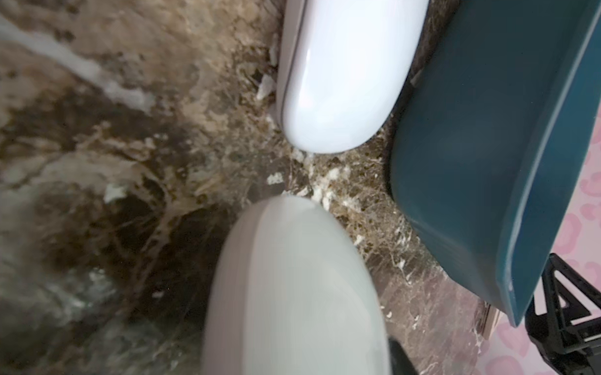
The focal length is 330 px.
When point <490, 311> and point <521, 8> are compared by distance to the camera, the closer is point <521, 8>.
Between point <95, 30> and point <527, 31>, the greater distance from the camera belongs to point <527, 31>.
The extra depth of point <414, 313> over point <193, 356> is 14.6 centimeters.
distance from point <95, 30> to point <265, 140> is roughly 5.1 centimeters
